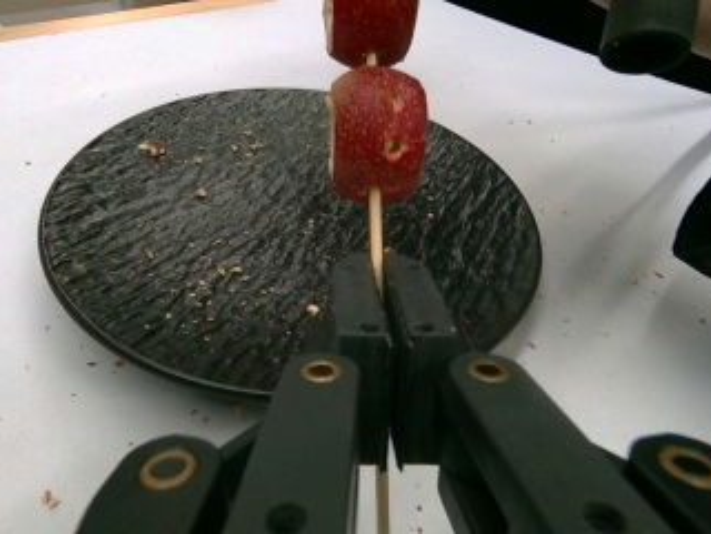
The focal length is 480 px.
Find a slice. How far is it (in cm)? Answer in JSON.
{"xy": [376, 103], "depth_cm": 9.5}
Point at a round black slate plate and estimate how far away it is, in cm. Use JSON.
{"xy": [187, 274], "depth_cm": 18.5}
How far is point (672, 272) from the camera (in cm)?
23.1
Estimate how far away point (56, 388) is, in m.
0.159
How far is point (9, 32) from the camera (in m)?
0.391
